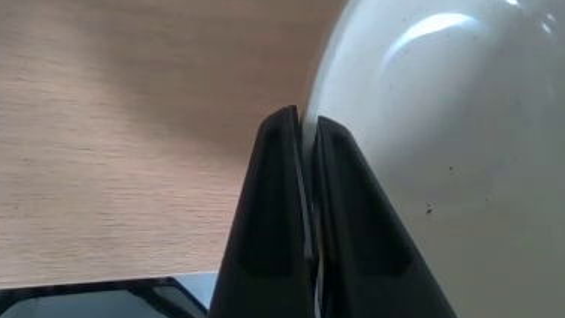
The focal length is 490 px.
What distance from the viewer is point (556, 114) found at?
0.537 ft

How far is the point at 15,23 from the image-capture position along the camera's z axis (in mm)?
128

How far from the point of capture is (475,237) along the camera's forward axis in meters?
0.161

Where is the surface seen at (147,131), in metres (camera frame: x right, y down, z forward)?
(-0.041, -0.009, 0.150)

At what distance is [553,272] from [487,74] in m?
0.065

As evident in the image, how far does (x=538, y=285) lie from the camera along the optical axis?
152 millimetres

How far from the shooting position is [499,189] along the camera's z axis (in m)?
0.166

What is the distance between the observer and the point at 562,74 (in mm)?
160

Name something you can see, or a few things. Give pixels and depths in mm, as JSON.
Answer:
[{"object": "bowl", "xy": [541, 147], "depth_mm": 166}]

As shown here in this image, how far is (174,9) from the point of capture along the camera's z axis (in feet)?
0.509

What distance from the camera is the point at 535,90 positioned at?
0.532 feet

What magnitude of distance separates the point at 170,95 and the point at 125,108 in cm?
1.5

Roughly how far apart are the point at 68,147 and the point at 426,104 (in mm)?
109

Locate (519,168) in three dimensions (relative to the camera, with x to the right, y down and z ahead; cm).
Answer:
(7.9, 0.3, 16.6)

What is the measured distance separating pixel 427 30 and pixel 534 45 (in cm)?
3.8
